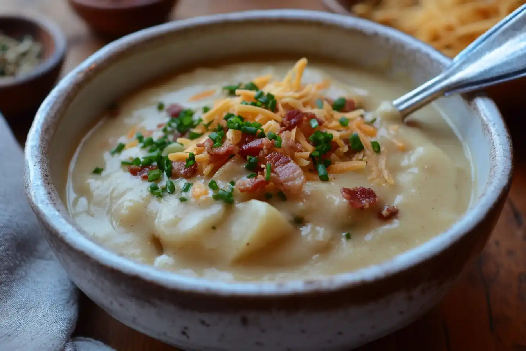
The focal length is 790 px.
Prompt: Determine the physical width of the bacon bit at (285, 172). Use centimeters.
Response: 1.0

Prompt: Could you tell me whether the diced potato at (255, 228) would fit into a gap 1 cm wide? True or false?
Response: False.

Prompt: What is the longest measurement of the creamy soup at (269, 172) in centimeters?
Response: 14.1

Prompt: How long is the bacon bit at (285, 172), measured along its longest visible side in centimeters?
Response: 1.6

